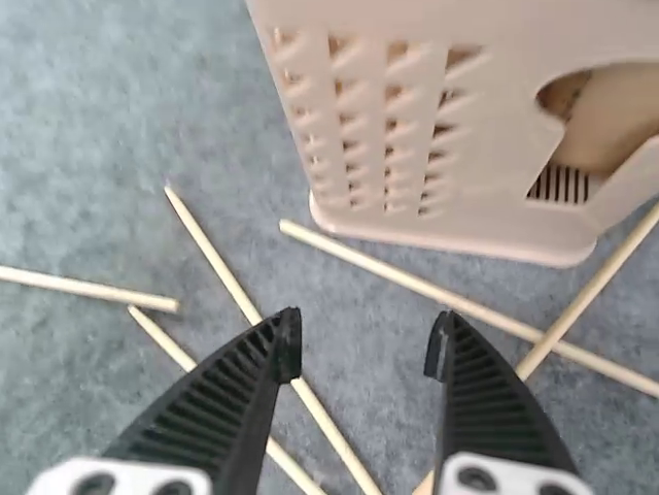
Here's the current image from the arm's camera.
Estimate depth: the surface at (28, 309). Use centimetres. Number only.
24.3
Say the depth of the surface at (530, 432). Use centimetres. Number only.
8.5
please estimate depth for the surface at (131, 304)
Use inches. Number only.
9.4
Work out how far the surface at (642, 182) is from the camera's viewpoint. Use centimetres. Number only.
15.6
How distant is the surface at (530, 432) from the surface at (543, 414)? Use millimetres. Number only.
7
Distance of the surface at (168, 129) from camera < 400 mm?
yes
